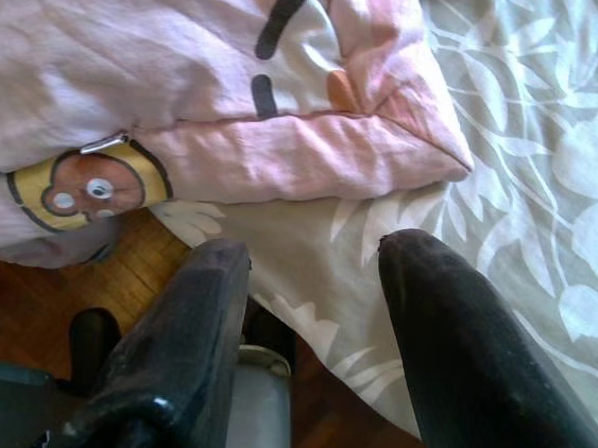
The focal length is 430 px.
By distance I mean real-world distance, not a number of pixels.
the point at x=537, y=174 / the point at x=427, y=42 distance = 9.9 centimeters
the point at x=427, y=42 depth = 23.9 centimeters
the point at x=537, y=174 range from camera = 24.6 centimeters
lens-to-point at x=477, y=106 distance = 24.6 centimeters
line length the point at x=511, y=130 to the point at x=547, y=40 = 5.9 centimeters
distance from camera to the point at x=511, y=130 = 24.7 centimeters
